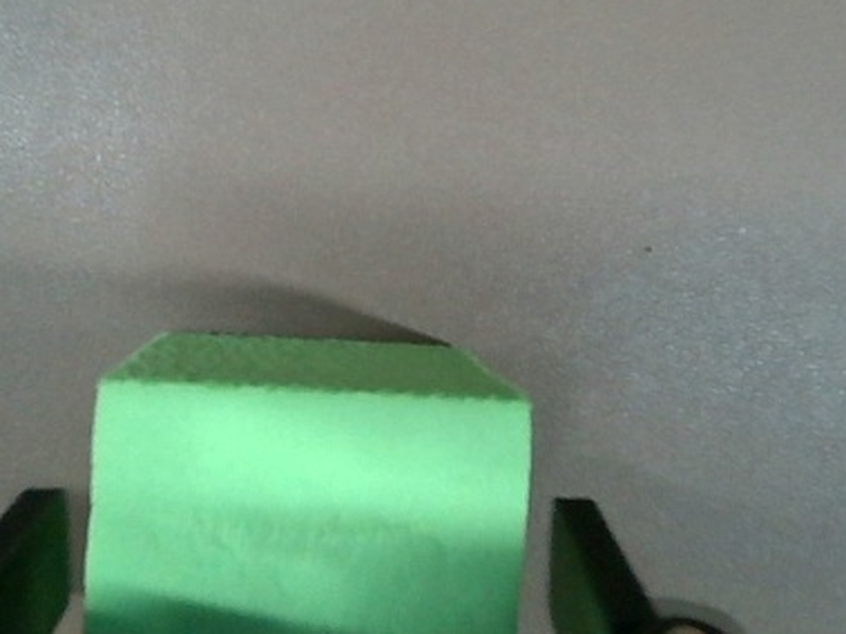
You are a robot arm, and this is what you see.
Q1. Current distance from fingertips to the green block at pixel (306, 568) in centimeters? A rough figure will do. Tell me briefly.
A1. 5 cm away.

